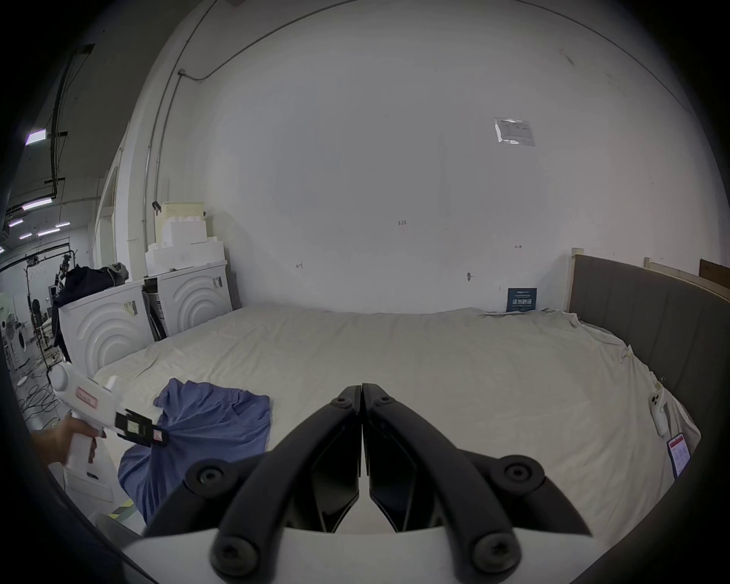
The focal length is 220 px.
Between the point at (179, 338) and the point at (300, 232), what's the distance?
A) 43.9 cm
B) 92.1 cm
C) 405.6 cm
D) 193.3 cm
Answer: B
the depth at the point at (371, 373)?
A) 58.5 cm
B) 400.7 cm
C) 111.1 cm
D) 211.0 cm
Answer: A
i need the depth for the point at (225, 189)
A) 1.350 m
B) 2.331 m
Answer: A
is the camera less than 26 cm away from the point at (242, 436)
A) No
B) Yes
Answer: A
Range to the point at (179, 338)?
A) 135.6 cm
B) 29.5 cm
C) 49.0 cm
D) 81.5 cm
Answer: D
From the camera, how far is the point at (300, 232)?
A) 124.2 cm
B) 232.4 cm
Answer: A
